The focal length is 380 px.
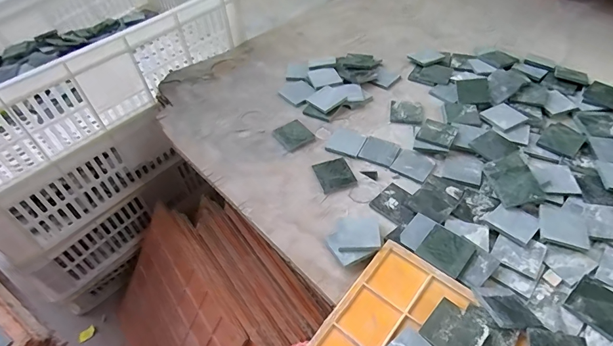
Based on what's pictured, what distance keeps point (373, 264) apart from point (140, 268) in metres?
0.571

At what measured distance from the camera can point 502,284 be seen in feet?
1.345

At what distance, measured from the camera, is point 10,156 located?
617mm

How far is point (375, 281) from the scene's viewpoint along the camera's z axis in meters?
0.416

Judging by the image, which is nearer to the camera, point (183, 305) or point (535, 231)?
point (535, 231)

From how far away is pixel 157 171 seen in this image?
30.53 inches

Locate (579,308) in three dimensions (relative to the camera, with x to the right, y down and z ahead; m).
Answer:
(0.269, 0.133, 0.378)

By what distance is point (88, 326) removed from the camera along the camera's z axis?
0.900 meters

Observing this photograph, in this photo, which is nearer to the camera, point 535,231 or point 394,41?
point 535,231

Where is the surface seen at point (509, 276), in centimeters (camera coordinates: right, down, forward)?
(21.7, 11.1, 41.1)

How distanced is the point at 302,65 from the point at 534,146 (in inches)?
15.15

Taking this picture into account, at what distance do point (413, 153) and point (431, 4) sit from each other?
1.477ft

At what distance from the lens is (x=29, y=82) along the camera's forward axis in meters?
0.521

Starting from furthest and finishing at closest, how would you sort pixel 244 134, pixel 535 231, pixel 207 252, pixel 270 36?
pixel 270 36 > pixel 207 252 > pixel 244 134 > pixel 535 231

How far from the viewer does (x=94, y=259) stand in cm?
79.6

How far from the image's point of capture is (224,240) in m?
0.673

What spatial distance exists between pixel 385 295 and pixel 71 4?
30.83 inches

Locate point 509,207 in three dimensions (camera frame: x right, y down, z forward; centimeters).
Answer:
(24.2, 4.1, 45.9)

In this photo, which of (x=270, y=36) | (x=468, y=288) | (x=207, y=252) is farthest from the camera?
(x=270, y=36)

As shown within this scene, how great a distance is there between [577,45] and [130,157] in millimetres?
829

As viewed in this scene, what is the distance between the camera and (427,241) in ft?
1.424

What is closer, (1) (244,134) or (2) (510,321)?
(2) (510,321)

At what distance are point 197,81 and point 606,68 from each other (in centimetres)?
68.6
